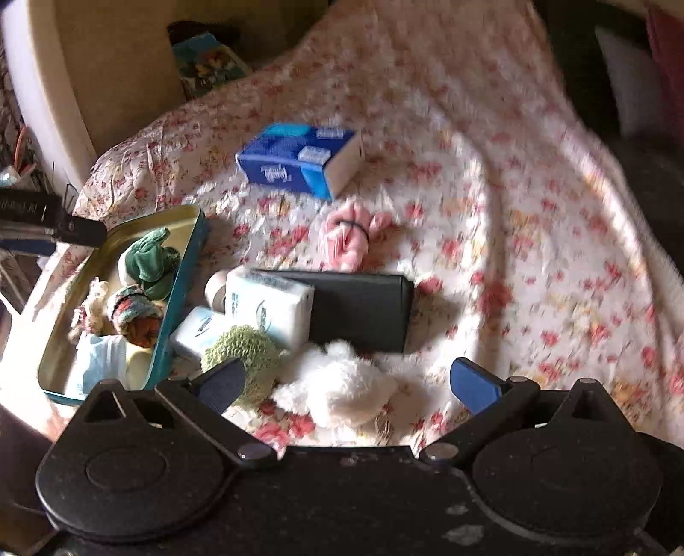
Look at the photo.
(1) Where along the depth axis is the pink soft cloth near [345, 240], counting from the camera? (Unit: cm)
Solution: 31.5 centimeters or so.
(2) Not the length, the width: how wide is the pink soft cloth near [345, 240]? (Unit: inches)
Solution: 2.1 inches, roughly.
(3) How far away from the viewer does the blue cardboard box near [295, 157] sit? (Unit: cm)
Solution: Somewhere near 37.7 centimeters.
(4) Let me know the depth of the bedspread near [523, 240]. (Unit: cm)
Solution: Around 30.1 centimeters.
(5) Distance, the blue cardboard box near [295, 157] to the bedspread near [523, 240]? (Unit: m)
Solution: ~0.286 meters
